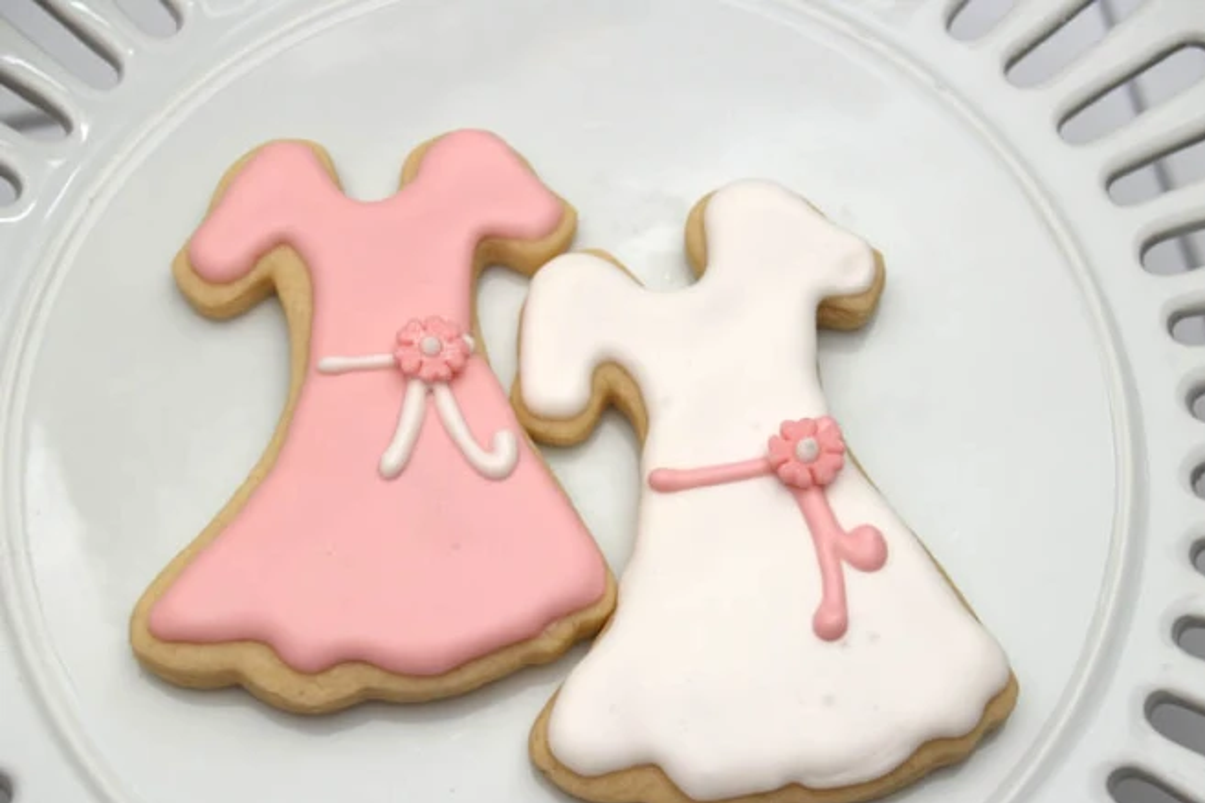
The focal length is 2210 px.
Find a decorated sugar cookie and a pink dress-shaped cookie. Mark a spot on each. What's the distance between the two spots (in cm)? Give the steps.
Decorated sugar cookie: pixel (745, 539), depth ≈ 33.9 cm
Pink dress-shaped cookie: pixel (389, 433), depth ≈ 34.8 cm
Offset across the image ≈ 5.8 cm
Depth offset = 34.8 - 33.9 = 0.9 cm
Straight-line distance = sqrt(offset across the image^2 + depth offset^2) = sqrt(5.8^2 + 0.9^2) = 5.9 cm
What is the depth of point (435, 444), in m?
0.347
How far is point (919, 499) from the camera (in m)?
0.355
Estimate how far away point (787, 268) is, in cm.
36.1
